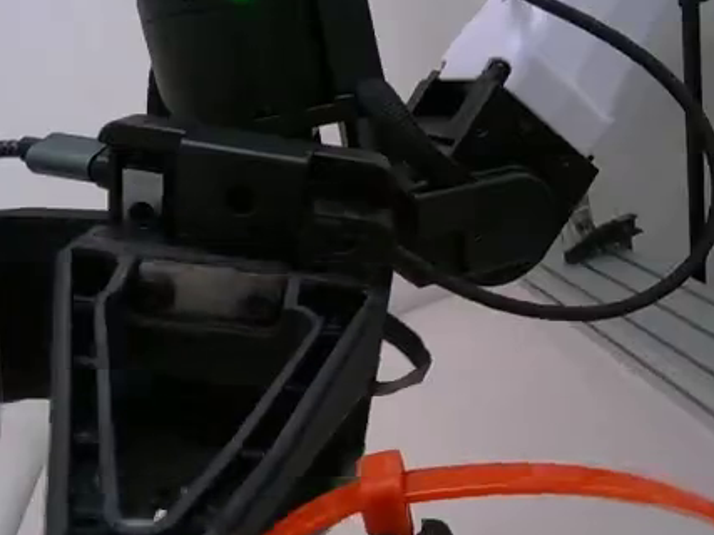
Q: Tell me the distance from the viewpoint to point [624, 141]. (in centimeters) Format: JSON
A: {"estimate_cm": 86.4}
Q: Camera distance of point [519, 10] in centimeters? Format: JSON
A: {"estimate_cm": 24.9}
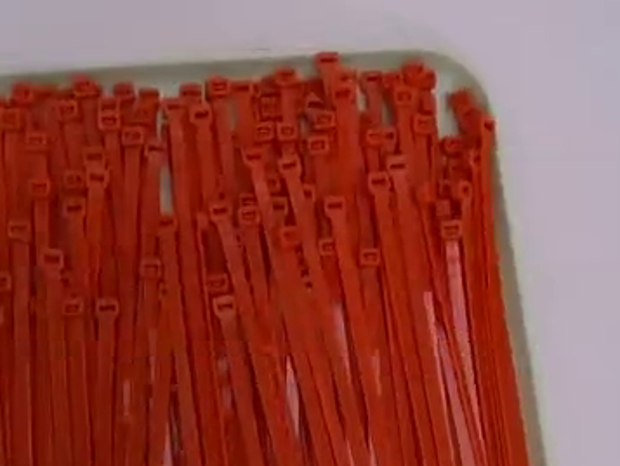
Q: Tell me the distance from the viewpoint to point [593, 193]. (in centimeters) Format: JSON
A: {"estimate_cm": 32.1}
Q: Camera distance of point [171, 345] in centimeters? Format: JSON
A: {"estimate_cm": 26.3}
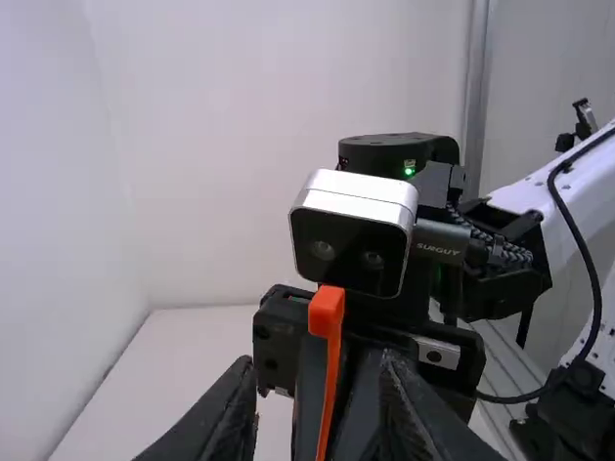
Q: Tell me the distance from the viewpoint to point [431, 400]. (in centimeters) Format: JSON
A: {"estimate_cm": 6.7}
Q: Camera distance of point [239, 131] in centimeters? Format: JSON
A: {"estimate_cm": 84.2}
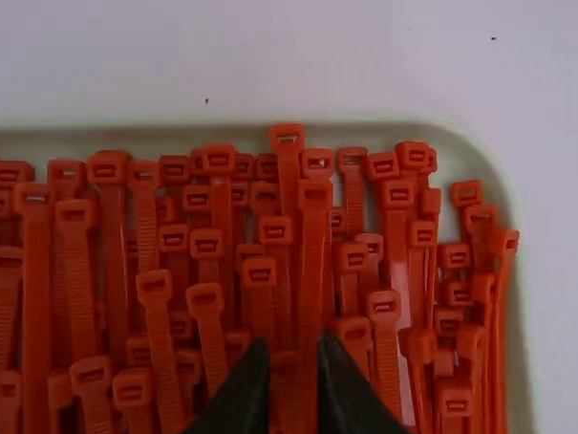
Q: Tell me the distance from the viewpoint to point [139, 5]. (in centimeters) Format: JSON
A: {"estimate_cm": 12.1}
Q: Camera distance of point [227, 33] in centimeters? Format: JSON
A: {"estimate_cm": 12.4}
